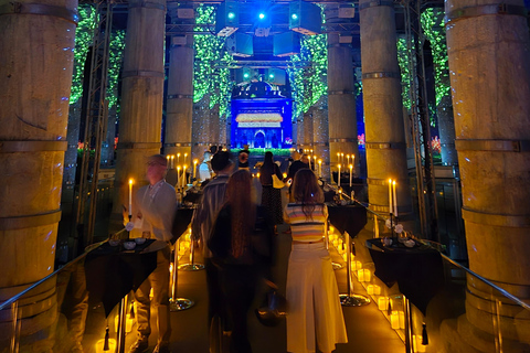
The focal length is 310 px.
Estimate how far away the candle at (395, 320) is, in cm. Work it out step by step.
Edges: (394, 310), (394, 329)
True size ≈ 21.0 cm
Size in the image = 329 - 310 = 19 px
Distance = focal length × true size / size in the image = 310 × 21.0 / 19 = 342.6 cm
